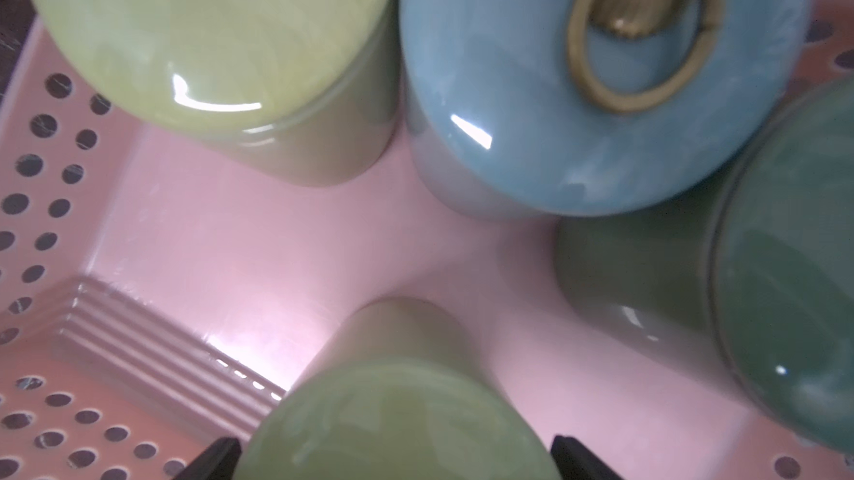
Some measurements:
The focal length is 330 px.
If someone pokes the right side of the blue tea canister at 586,94 from the camera's perspective, does it slide closer or farther with respect to the olive canister at 722,279?
=> farther
When the olive canister at 722,279 is spotted after the blue tea canister at 586,94 during a straight side-to-side glance across the photo, toward which side, left or right, is the glance moving?
=> right
